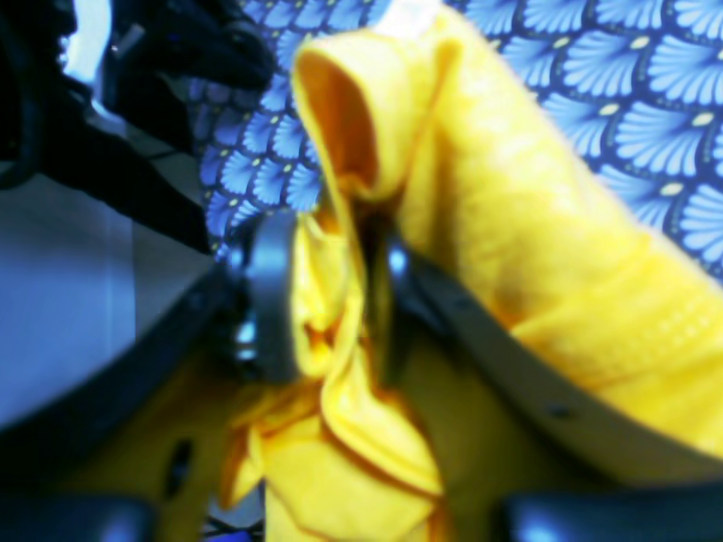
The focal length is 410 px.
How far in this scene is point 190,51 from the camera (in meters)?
0.209

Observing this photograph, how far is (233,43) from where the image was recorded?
8.61 inches

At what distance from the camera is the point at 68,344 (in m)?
1.242

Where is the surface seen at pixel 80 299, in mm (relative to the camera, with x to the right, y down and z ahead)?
(-961, 97, 1335)

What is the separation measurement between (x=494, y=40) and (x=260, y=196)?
0.134 meters

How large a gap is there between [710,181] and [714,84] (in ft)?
0.113

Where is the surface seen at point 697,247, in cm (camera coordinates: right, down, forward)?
(10.5, -0.7, 13.8)

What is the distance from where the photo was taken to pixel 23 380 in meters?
1.106

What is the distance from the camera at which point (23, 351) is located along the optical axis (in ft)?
3.748

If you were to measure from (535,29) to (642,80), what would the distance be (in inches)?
1.90

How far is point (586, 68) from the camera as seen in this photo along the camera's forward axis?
0.165 meters

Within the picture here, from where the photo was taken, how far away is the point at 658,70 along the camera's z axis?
0.154 meters

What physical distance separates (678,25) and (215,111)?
0.758 ft

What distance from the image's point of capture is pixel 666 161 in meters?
0.147

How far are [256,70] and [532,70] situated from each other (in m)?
0.146

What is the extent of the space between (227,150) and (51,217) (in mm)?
1567

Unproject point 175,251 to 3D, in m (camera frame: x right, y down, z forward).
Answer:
(-0.662, -0.068, 1.423)

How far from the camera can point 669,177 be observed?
0.145 m
